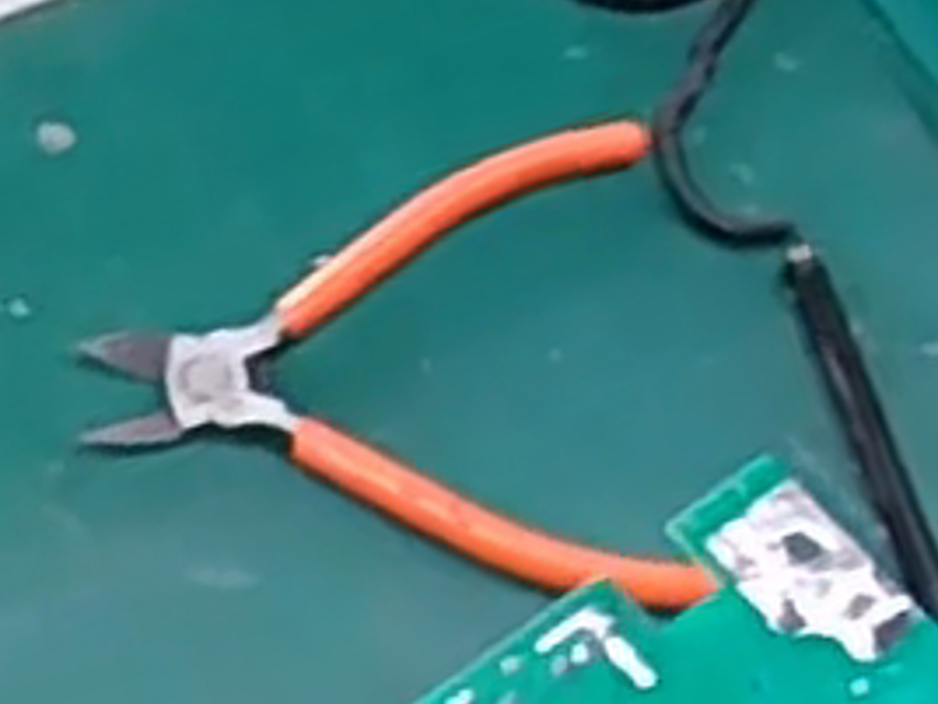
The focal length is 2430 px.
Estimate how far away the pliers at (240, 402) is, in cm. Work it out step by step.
Edge pixels: (79, 348), (714, 588)
Actual size across the view ~ 15.8 cm
Size in the image = sqrt((714 - 79)**2 + (588 - 348)**2) = 679 px
Distance = focal length * actual size / size in the image = 2430 * 15.8 / 679 = 56.5 cm
